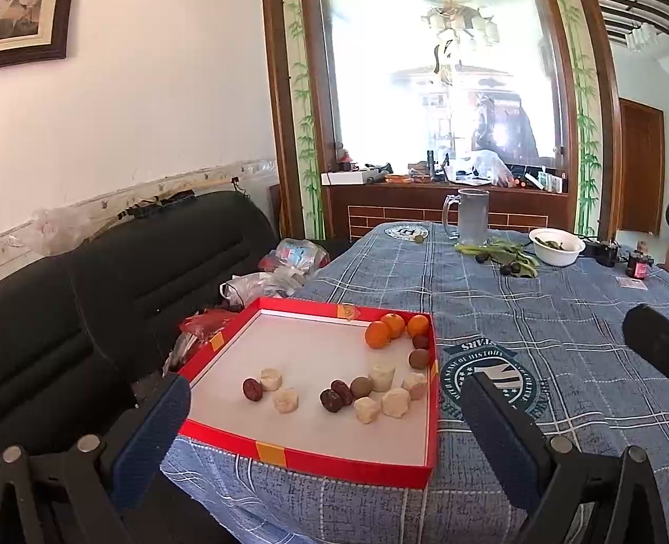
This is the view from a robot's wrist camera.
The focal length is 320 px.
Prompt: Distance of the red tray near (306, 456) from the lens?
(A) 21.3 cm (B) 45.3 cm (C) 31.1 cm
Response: (A) 21.3 cm

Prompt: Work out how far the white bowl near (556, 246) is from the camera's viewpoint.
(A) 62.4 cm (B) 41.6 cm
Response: (A) 62.4 cm

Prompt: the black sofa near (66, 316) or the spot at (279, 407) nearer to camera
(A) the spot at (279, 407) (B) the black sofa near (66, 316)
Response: (A) the spot at (279, 407)

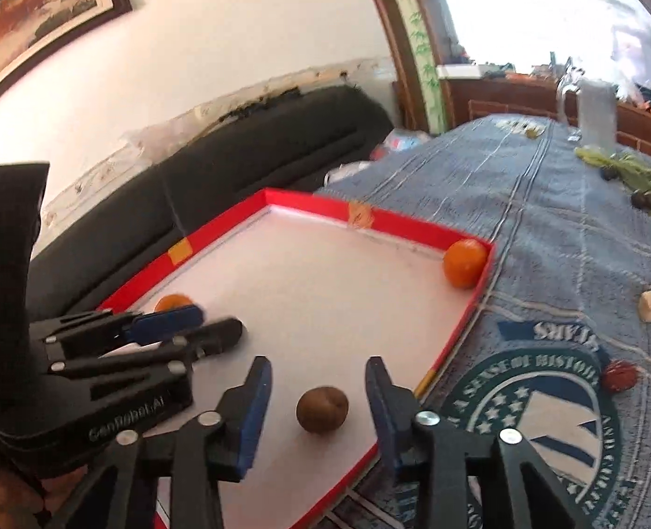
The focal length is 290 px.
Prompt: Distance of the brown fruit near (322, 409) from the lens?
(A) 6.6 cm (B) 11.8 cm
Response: (B) 11.8 cm

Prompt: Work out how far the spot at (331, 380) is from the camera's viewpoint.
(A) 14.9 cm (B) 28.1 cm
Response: (A) 14.9 cm

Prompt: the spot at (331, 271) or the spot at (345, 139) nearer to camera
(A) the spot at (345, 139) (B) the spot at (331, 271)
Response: (B) the spot at (331, 271)

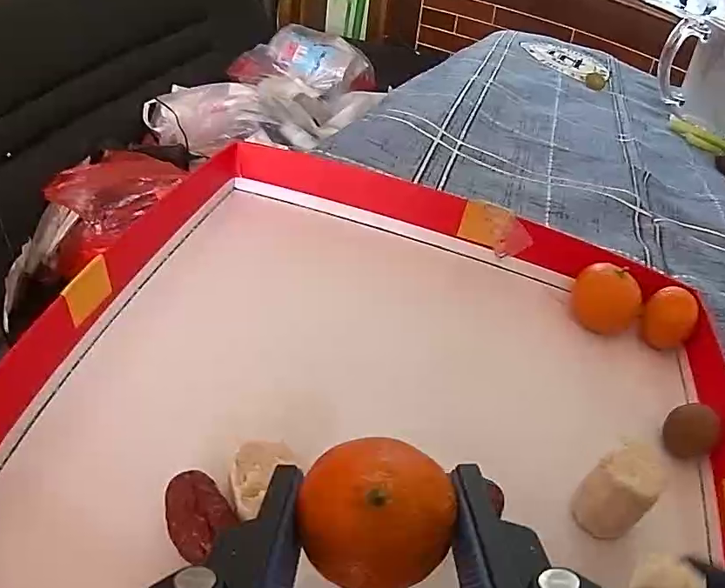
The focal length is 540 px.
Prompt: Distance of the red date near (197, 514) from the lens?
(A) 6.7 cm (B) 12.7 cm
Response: (B) 12.7 cm

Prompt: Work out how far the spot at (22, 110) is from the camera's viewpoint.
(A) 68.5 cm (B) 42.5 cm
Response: (A) 68.5 cm

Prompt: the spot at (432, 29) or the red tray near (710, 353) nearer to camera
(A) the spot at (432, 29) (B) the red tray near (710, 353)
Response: (B) the red tray near (710, 353)

